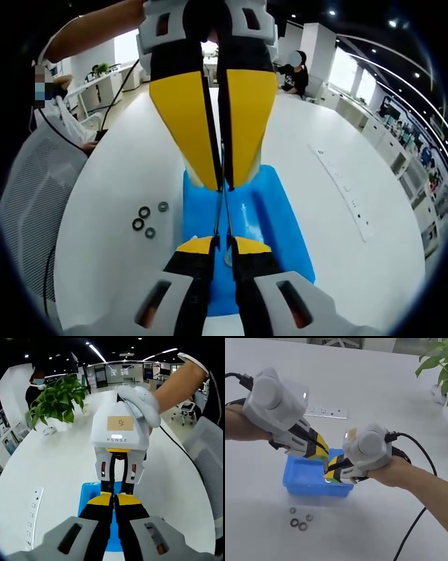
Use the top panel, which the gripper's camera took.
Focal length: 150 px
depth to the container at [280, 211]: 6.6 inches
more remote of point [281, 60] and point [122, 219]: point [281, 60]
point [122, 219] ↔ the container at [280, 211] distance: 8.6 inches
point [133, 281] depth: 4.5 inches
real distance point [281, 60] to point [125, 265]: 86.0 inches
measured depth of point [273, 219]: 7.0 inches
